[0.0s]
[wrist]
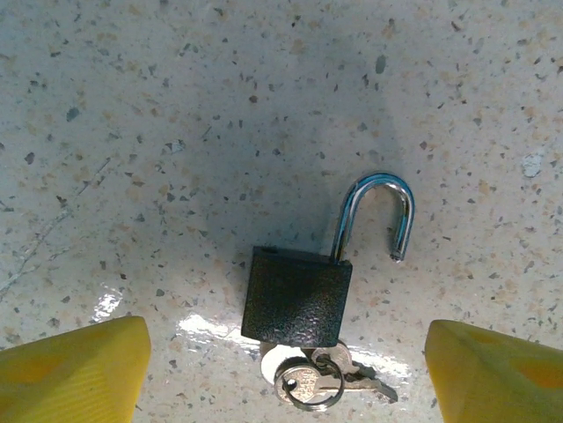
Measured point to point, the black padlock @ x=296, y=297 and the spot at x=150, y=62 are 83 mm apart.
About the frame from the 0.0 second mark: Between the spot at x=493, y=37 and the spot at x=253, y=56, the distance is 77 mm.
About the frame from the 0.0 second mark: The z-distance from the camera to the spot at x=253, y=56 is 103 mm.
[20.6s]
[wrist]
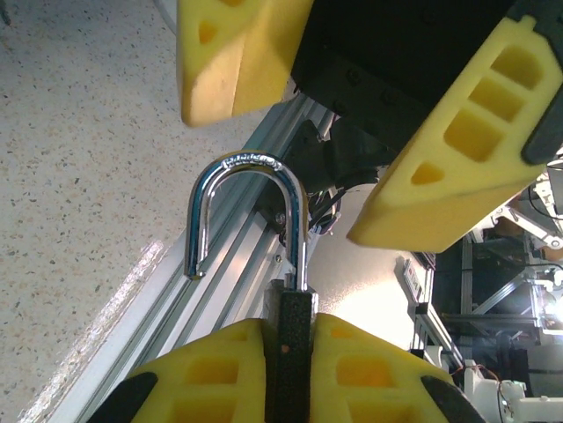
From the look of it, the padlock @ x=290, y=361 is 69 mm from the camera.
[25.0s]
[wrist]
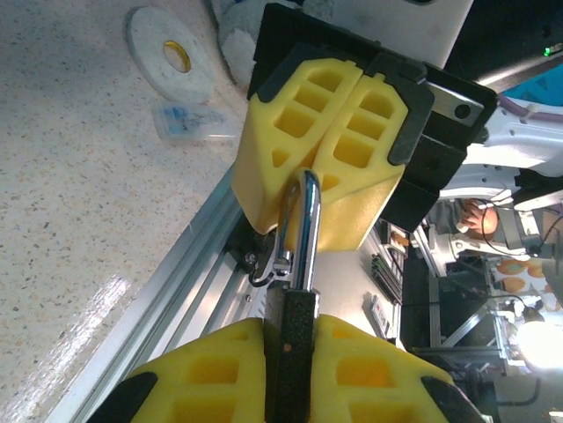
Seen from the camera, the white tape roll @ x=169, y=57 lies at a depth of 420 mm.
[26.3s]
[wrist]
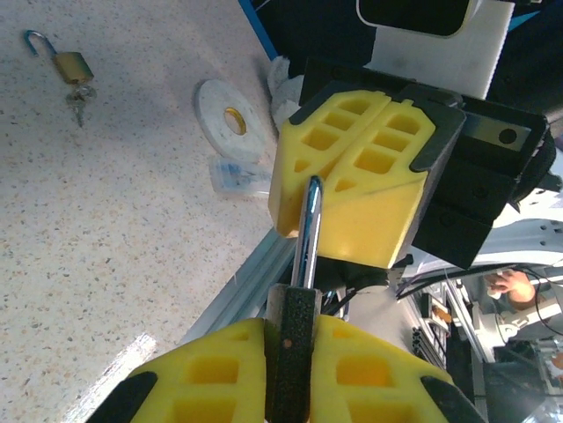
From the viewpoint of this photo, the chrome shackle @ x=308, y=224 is 83 mm away.
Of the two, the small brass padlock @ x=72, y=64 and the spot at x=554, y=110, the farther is the small brass padlock @ x=72, y=64.
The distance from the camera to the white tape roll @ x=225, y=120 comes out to 465 mm.
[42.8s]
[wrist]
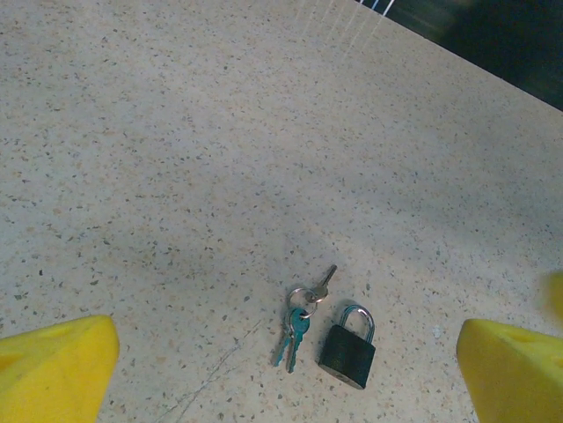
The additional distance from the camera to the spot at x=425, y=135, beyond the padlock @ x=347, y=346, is 157 mm.
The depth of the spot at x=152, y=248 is 221 mm.
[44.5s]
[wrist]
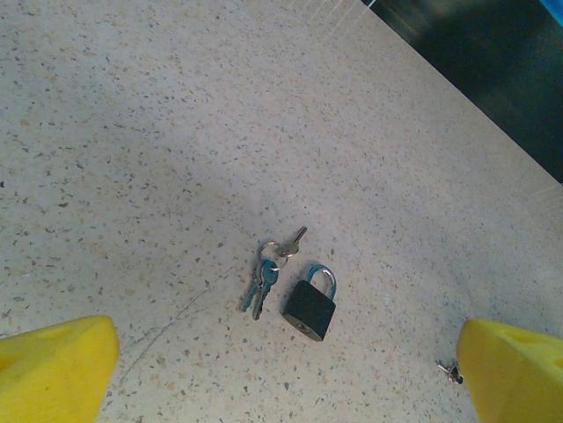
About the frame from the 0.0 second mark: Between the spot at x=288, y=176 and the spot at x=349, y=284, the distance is 43 mm.
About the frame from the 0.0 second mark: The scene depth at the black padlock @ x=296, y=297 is 105 mm.
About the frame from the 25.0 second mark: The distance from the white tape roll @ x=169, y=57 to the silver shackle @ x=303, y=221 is 416 mm.
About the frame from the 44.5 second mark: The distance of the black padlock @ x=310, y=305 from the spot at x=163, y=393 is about 102 mm.
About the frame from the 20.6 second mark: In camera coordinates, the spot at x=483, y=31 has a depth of 104 mm.
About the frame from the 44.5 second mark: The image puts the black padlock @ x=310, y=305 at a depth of 230 mm.
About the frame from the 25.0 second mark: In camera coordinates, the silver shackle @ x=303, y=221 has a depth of 79 mm.
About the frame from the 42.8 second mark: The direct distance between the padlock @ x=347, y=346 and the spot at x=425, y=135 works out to 260 mm.
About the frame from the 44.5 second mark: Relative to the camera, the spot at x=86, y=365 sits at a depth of 82 mm.
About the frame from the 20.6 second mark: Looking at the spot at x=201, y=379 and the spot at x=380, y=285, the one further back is the spot at x=380, y=285.
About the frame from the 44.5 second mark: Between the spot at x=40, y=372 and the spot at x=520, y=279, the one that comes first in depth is the spot at x=40, y=372.
